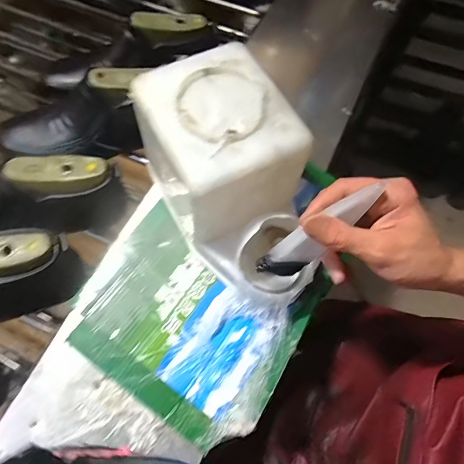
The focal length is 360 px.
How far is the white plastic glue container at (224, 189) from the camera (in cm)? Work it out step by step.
Edge pixels: (196, 53), (285, 305)
Real size ~ 29.1 cm
Size in pixels = sqrt((285 - 196)**2 + (305 - 53)**2) = 267 px
Distance = focal length * real size / size in pixels = 360 * 29.1 / 267 = 39.2 cm
